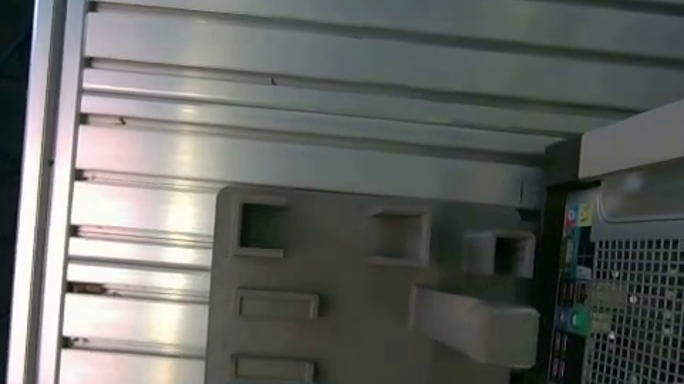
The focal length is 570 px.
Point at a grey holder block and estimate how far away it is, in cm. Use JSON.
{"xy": [494, 333], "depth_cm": 26.0}
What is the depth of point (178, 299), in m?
0.400
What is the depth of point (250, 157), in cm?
39.9
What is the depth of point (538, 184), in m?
0.404
